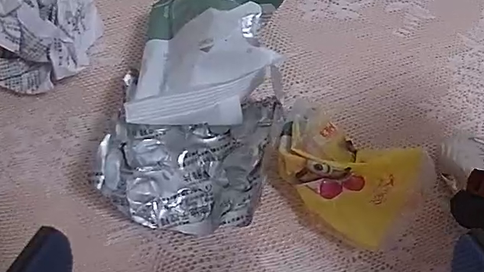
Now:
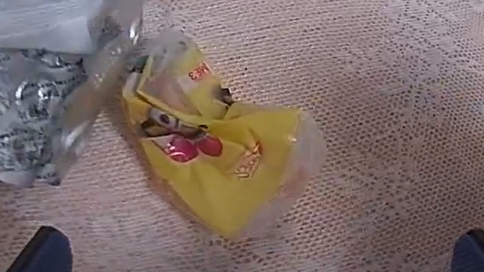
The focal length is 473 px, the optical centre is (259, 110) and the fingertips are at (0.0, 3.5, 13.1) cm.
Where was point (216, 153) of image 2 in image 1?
[358, 188]
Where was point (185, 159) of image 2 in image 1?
[332, 196]
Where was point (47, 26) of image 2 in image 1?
[209, 105]
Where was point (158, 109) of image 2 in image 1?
[312, 160]
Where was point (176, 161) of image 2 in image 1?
[325, 199]
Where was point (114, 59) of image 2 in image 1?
[274, 126]
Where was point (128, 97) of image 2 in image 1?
[284, 154]
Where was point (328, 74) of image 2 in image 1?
[416, 121]
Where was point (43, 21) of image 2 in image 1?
[206, 101]
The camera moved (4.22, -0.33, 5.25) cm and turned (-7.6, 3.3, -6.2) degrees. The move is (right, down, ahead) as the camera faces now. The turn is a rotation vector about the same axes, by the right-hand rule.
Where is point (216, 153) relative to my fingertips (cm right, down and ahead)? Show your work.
Same point in image 1: (358, 188)
Lens distortion: small
Without the rotation = (358, 188) rotated by (7.6, -3.3, 6.2) degrees = (323, 133)
Parallax in x = 323 − 216 = 107 px
Pixels from centre = 323 − 259 = 64 px
Depth = (focal length × move right − pixels from centre × move ahead) / parallax = (473 × 4.22 − 64 × 5.25) / 107 = (1996.06 − 336) / 107 = 1660.06 / 107 = 15.5 cm
Right of the camera = (x − centre x) × depth / focal length = (216 − 259) × 15.5 / 473 = -1.4 cm
Down from the camera = (y − centre y) × depth / focal length = (153 − 110) × 15.5 / 473 = 1.4 cm
Offset = (right, down, depth) − fingertips = (-1.4, 1.4, 15.5) − (0.0, 3.5, 13.1) = (-1.4, -2.1, 2.4) cm
Is that point where the fingertips would close? no
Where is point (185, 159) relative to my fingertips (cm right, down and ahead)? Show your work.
Same point in image 1: (332, 196)
Lens distortion: small
Without the rotation = (332, 196) rotated by (7.6, -3.3, 6.2) degrees = (297, 138)
Parallax in x = 297 − 185 = 112 px
Pixels from centre = 297 − 259 = 38 px
Depth = (focal length × move right − pixels from centre × move ahead) / parallax = (473 × 4.22 − 38 × 5.25) / 112 = (1996.06 − 199.5) / 112 = 1796.56 / 112 = 16.0 cm
Right of the camera = (x − centre x) × depth / focal length = (185 − 259) × 16.0 / 473 = -2.5 cm
Down from the camera = (y − centre y) × depth / focal length = (159 − 110) × 16.0 / 473 = 1.7 cm
Offset = (right, down, depth) − fingertips = (-2.5, 1.7, 16.0) − (0.0, 3.5, 13.1) = (-2.5, -1.8, 2.9) cm
Is that point where the fingertips would close? no
